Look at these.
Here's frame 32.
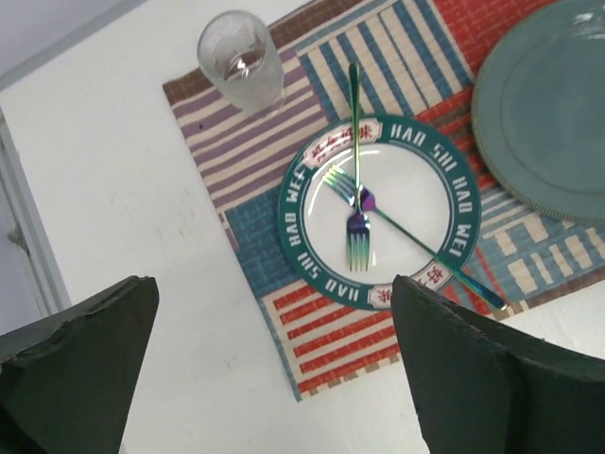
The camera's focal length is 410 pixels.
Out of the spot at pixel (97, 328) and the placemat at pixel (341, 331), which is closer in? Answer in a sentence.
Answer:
Of the spot at pixel (97, 328) and the placemat at pixel (341, 331), the lower depth value goes to the spot at pixel (97, 328).
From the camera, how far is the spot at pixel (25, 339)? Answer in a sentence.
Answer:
The camera is separated from the spot at pixel (25, 339) by 8.0 centimeters.
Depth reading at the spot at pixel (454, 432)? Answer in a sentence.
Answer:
The camera is separated from the spot at pixel (454, 432) by 9.7 centimeters.
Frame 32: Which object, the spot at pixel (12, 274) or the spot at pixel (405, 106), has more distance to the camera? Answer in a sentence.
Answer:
Comparing the spot at pixel (12, 274) with the spot at pixel (405, 106), the object at greater depth is the spot at pixel (12, 274).
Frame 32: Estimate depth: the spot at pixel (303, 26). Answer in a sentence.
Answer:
The range from the camera to the spot at pixel (303, 26) is 46.6 centimeters.
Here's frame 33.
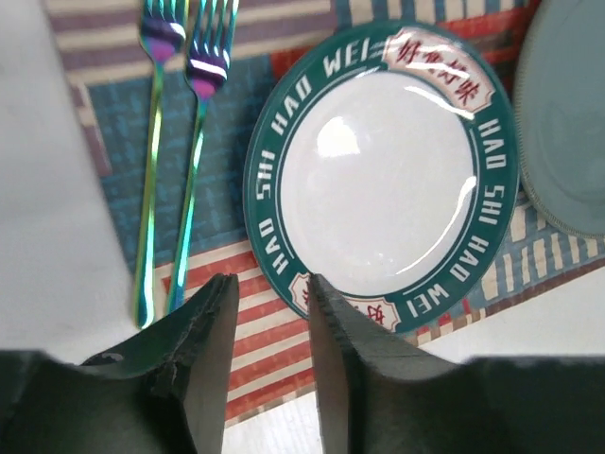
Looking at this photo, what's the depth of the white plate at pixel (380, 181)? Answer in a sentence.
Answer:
The white plate at pixel (380, 181) has a depth from the camera of 27.5 centimeters.
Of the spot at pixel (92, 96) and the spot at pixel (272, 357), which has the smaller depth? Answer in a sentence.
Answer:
Checking the spot at pixel (92, 96) against the spot at pixel (272, 357), the one with less depth is the spot at pixel (92, 96).
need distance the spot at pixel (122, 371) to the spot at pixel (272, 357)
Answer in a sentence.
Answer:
The estimated distance from the spot at pixel (272, 357) to the spot at pixel (122, 371) is 22.1 centimeters.
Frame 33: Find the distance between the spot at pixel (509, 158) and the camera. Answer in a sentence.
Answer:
The image puts the spot at pixel (509, 158) at a depth of 29.3 centimeters.
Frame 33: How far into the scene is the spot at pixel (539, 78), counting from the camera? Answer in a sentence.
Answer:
The distance between the lens and the spot at pixel (539, 78) is 29.9 centimeters.
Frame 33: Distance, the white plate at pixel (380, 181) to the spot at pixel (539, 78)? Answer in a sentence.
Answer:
The Euclidean distance from the white plate at pixel (380, 181) to the spot at pixel (539, 78) measures 14.0 centimeters.
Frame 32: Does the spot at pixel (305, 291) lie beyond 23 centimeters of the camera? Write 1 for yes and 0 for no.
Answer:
1
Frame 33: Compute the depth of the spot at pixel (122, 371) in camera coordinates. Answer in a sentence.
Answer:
The camera's distance to the spot at pixel (122, 371) comes out to 6.1 centimeters.
